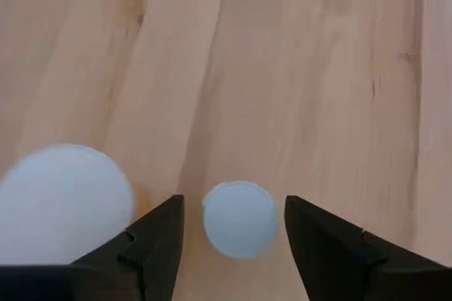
the white cap seen at (239, 204) how wide
Give it in m. Number only.

0.024

